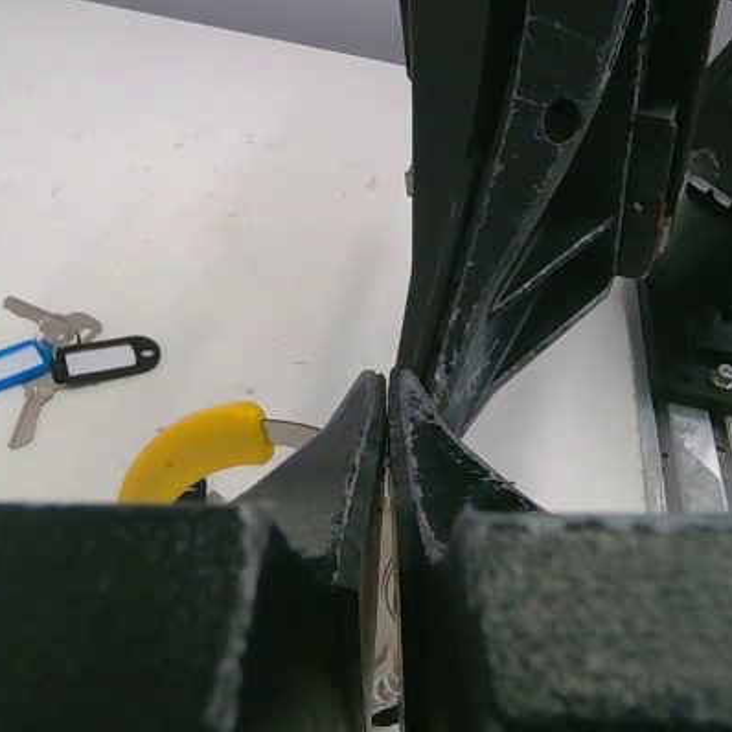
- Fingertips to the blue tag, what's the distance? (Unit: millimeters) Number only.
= 242
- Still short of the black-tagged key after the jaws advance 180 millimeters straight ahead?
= no
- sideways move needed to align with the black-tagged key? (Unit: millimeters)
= 131 left
